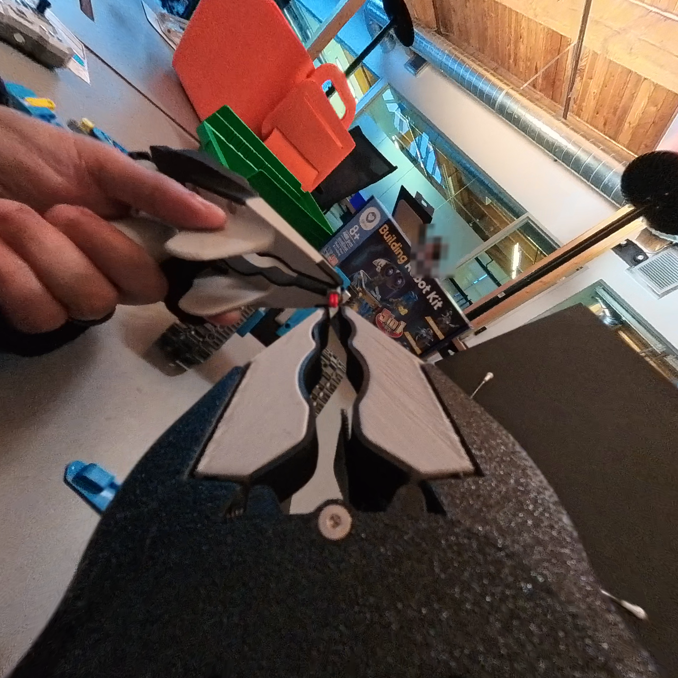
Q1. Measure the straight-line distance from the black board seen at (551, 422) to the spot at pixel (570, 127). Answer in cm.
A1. 372.8 cm

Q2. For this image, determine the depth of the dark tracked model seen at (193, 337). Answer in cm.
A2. 23.0 cm

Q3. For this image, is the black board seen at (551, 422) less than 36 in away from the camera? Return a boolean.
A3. true

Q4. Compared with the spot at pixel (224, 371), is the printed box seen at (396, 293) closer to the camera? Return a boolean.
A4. false

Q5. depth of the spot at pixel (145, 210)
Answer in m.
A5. 0.139 m

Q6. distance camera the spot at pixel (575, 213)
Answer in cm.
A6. 336.2 cm

